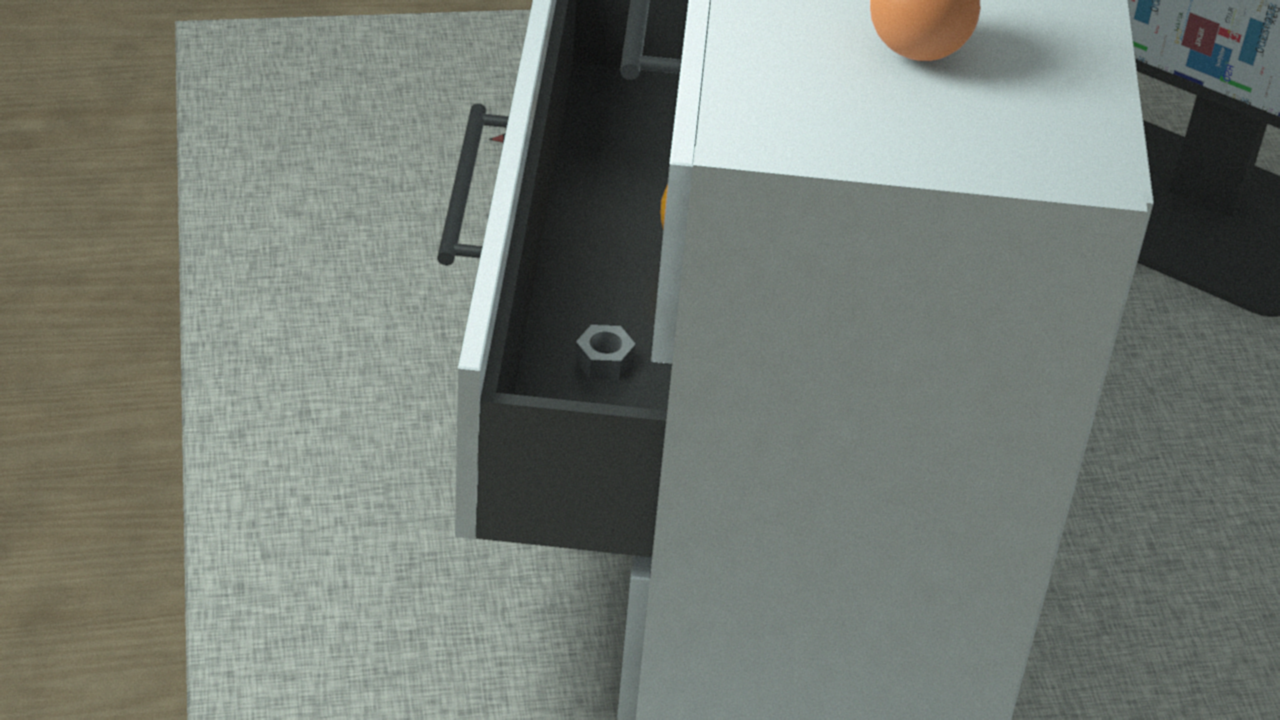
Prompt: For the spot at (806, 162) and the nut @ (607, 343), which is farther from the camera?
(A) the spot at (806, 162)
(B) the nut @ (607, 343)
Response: B

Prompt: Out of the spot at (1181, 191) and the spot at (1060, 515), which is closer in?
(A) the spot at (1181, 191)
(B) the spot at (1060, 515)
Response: B

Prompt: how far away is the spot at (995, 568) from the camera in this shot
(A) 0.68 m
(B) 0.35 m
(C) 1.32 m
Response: C

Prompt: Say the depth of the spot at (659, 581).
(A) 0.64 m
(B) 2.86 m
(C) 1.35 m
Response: C

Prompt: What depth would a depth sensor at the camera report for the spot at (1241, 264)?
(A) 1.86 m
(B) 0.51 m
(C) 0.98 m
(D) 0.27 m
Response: A

